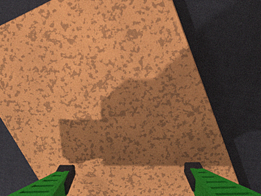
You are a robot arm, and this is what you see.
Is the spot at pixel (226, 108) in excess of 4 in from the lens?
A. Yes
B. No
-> A
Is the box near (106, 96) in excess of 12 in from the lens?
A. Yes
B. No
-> B
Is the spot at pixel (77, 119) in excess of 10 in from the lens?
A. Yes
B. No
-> B
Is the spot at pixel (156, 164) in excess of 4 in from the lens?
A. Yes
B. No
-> A
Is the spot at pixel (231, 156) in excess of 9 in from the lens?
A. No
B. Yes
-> A
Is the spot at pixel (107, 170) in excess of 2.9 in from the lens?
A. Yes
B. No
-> A
